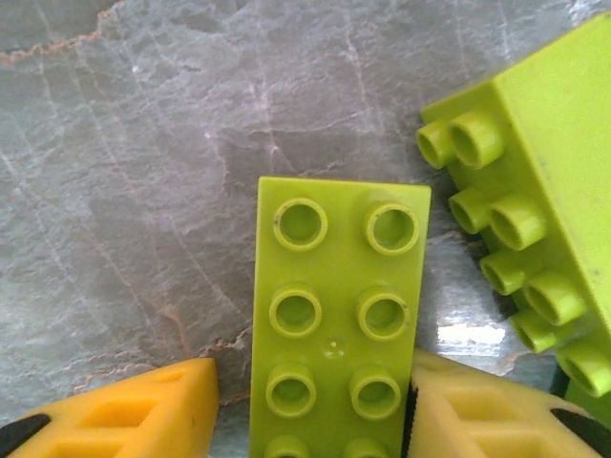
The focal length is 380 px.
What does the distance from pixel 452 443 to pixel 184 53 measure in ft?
0.287

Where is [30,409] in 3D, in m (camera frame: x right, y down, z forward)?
(-0.067, 0.045, 0.092)

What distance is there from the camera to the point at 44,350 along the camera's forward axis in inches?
3.53

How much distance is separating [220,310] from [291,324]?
24 mm

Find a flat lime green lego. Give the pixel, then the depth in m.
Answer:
(334,316), 0.073 m

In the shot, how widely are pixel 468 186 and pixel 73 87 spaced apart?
0.088 m

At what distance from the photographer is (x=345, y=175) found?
8.6cm

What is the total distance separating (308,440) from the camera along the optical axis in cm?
7.7

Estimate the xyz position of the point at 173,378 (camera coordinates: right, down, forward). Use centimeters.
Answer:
(-2.7, 3.1, 7.8)

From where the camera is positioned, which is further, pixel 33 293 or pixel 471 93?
pixel 33 293

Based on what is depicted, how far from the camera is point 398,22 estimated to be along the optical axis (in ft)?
0.266

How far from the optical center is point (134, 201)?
0.085 m

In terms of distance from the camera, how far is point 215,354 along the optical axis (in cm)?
9.2

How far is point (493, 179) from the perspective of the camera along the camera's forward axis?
6.8cm

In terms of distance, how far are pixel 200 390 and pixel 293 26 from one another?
0.077 metres

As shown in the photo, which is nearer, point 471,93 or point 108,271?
point 471,93

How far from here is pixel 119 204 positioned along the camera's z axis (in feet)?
0.279
